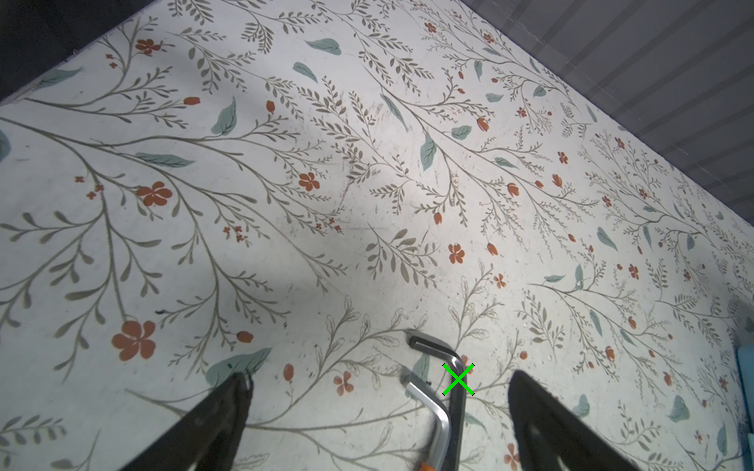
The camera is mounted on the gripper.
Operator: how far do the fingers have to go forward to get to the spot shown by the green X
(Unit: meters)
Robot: 0.061m
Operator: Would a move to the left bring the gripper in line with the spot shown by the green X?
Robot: No
